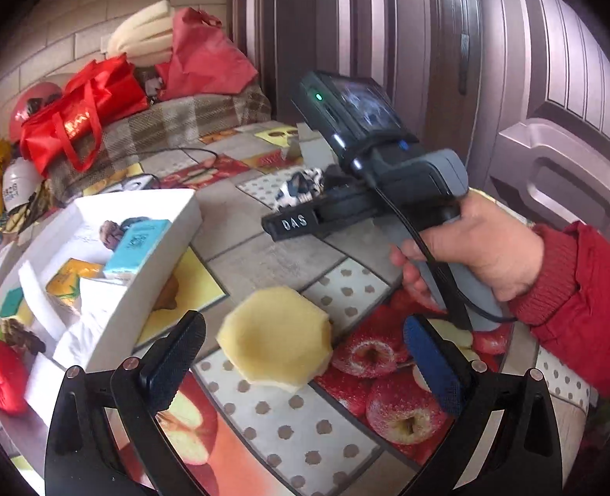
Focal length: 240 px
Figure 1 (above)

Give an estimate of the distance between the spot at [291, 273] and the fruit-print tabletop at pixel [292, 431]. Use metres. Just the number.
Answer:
0.124
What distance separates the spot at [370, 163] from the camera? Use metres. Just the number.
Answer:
0.116
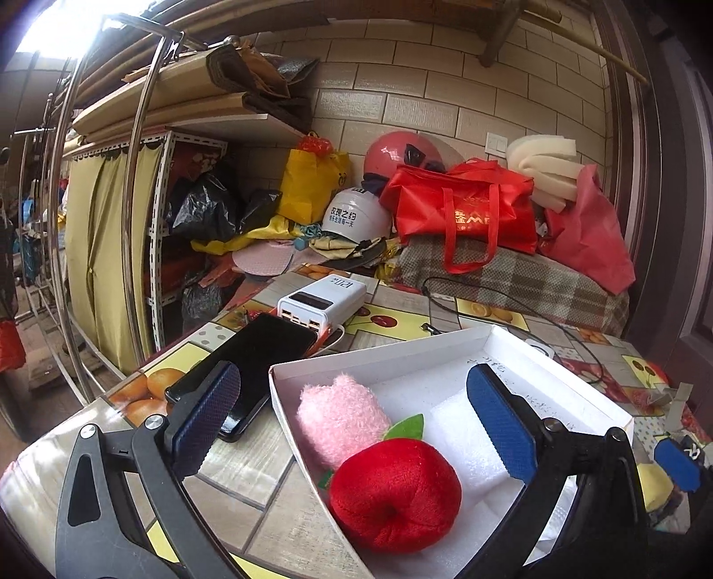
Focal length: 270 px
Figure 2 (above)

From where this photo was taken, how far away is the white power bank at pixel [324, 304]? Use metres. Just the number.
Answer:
0.325
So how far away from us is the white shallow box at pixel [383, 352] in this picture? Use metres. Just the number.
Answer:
0.248
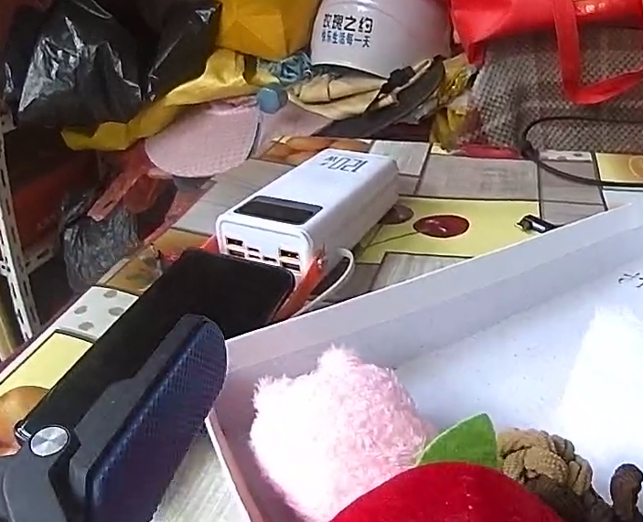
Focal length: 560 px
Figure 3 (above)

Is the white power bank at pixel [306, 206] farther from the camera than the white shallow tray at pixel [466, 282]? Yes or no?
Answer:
yes
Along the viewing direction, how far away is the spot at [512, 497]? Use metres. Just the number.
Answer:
0.120
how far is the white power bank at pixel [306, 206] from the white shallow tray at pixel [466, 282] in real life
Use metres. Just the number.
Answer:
0.123
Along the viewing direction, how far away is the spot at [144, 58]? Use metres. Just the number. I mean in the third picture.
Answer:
0.807
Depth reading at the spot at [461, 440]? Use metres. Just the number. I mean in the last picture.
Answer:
0.151
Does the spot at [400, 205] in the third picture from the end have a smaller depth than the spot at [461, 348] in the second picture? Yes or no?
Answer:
yes
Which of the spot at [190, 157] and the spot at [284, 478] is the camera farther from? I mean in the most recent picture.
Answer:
spot at [190, 157]
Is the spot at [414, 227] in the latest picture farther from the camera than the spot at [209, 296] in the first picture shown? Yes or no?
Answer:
yes
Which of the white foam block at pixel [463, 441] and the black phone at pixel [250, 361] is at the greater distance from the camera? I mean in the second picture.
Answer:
black phone
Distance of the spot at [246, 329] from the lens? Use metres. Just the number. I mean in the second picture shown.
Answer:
0.268
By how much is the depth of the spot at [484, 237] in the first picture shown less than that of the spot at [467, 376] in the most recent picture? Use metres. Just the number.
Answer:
0.143
